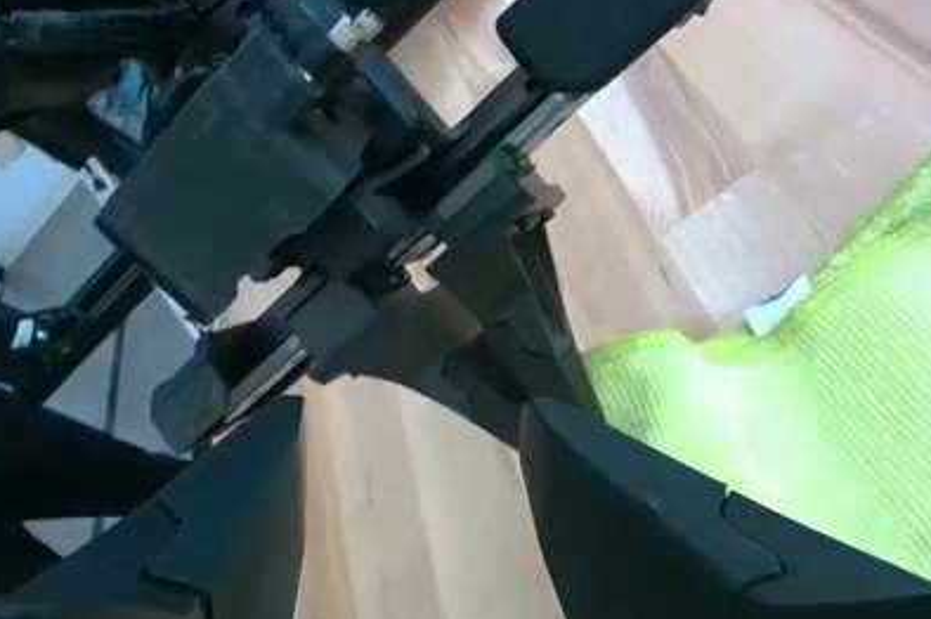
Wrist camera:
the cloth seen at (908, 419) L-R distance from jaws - 13 centimetres to the right
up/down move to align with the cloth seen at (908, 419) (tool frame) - 4 centimetres down
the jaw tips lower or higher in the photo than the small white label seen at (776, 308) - lower
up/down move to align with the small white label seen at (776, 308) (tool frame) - 3 centimetres down
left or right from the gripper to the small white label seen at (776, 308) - right
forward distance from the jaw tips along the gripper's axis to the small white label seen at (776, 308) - 13 centimetres
